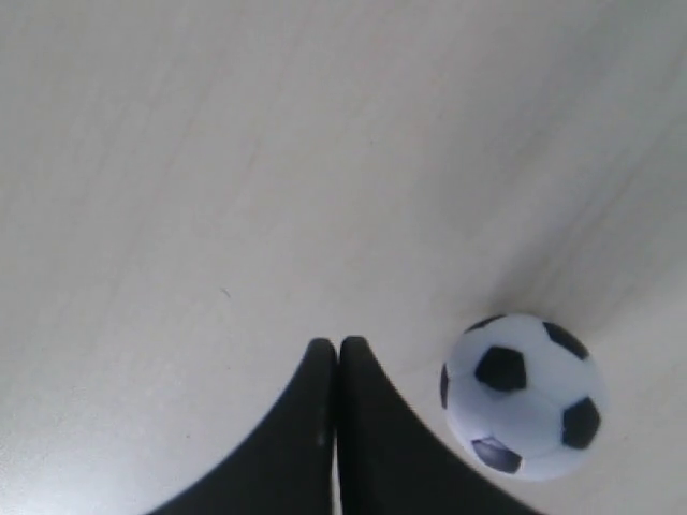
Any idea how far the ball at column 523, row 394 is from point column 397, row 211? In millimeters, please.
It comes to 48 millimeters.
How far is point column 673, row 395 from where the picture was taken? In millimeters, please.
Around 137 millimeters.
What's the z-distance of the ball at column 523, row 394 from the camera? In millimeters, please.
Looks like 105 millimeters.
Between point column 219, row 161 and point column 439, row 31, how far is it? In millimeters, please.
~58 millimeters
What distance separates point column 49, row 19 from the camera? In millimeters, please.
Looks like 119 millimeters.
